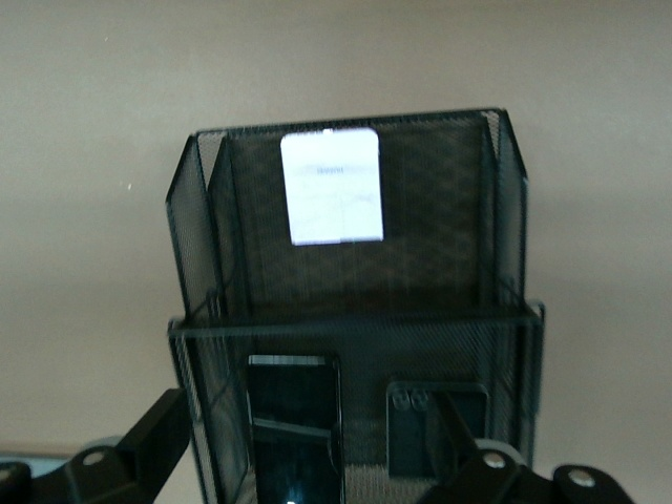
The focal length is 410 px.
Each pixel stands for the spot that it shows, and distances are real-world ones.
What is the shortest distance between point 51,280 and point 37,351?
9.3 cm

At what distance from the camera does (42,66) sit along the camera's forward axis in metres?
0.387

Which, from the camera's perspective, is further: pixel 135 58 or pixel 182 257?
pixel 135 58

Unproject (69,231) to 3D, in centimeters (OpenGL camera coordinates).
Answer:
(-28.5, 2.3, -42.7)

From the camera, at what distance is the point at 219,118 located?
0.384 metres

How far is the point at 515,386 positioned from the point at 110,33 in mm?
462

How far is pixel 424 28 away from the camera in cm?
35.1

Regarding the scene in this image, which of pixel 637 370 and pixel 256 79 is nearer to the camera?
pixel 256 79

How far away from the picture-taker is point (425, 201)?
387 millimetres

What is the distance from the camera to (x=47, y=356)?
18.42 inches

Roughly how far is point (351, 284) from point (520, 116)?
8.69 inches

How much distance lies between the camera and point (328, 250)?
407 mm

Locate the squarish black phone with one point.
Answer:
(407, 443)

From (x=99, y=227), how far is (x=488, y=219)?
39.3cm

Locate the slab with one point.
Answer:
[294, 426]

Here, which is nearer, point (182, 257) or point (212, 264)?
point (182, 257)

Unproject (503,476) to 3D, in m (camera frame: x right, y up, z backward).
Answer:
(0.041, -0.055, -0.099)

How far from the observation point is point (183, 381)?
303mm

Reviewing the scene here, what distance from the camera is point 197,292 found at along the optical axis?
0.317 metres

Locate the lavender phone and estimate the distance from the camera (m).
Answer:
(332,188), 0.381 m
